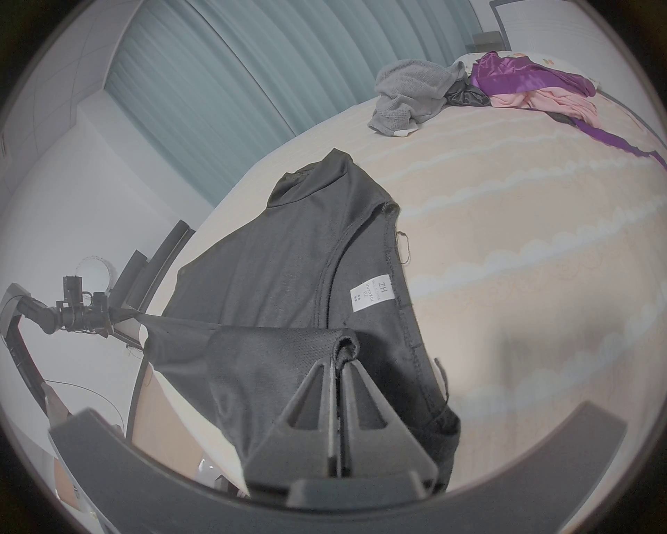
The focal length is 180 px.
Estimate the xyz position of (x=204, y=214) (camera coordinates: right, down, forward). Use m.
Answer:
(-1.746, -0.713, 2.078)

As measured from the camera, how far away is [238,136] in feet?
4.548

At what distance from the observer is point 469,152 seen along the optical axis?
0.520ft

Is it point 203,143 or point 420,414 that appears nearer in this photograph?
point 420,414

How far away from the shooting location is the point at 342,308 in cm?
13.0

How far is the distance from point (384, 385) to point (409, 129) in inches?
14.14

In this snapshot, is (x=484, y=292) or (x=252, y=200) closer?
(x=484, y=292)

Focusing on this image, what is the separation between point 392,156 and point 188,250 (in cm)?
86.7

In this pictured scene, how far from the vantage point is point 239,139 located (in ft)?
4.618

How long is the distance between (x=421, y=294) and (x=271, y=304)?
0.134 m

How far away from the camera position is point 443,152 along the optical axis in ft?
0.592

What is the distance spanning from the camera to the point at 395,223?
154 millimetres

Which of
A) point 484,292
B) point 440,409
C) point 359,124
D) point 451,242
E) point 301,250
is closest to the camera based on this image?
point 440,409

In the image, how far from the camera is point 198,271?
1.202 ft

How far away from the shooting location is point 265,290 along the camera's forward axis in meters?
0.187

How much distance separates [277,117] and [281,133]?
15.2 cm

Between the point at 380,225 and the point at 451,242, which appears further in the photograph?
the point at 380,225

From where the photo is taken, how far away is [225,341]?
0.459 feet

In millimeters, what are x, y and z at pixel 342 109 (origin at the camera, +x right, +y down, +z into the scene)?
(74, -1212, 1115)

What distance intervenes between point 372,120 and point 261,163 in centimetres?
99.7

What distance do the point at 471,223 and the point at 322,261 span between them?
0.131 m

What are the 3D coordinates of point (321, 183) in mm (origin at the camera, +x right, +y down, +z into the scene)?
(-18, -128, 262)

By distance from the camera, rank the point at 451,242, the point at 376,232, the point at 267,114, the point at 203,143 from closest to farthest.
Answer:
the point at 451,242 < the point at 376,232 < the point at 267,114 < the point at 203,143
